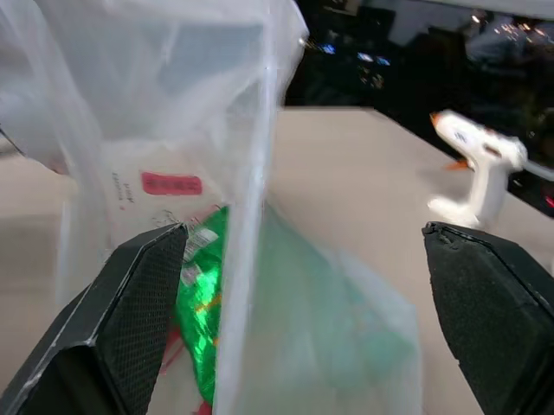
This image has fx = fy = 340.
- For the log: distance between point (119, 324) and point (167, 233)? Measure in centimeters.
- Somewhere around 3.3 cm.
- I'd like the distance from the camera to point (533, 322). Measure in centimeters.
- Close to 5.8 cm.
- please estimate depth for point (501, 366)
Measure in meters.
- Looks like 0.066 m.
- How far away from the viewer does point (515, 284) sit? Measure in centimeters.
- The camera is 6.5 cm from point (515, 284).
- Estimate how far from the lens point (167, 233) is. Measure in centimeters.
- 9.0 cm.
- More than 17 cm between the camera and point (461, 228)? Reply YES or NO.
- NO
